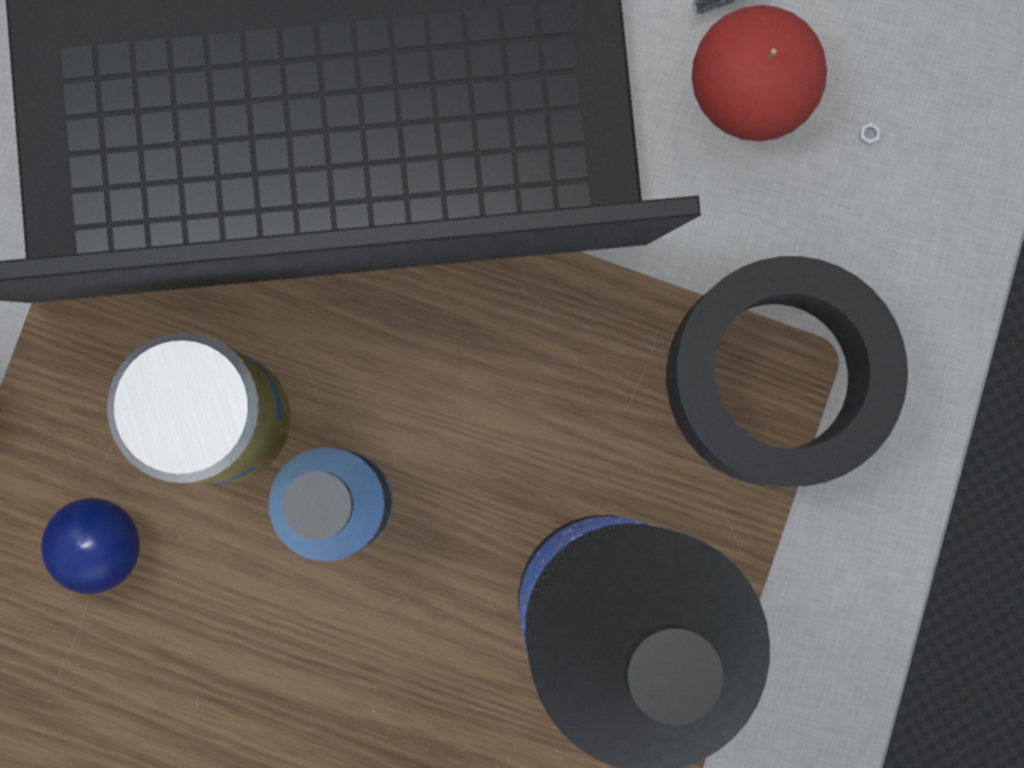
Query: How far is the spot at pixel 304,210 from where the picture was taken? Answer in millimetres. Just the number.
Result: 796
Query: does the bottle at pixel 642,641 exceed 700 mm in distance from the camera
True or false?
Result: False.
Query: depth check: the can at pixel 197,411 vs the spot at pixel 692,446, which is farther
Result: spot at pixel 692,446
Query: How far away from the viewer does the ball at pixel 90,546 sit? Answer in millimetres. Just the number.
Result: 750
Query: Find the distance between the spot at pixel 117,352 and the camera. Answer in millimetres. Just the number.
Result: 804
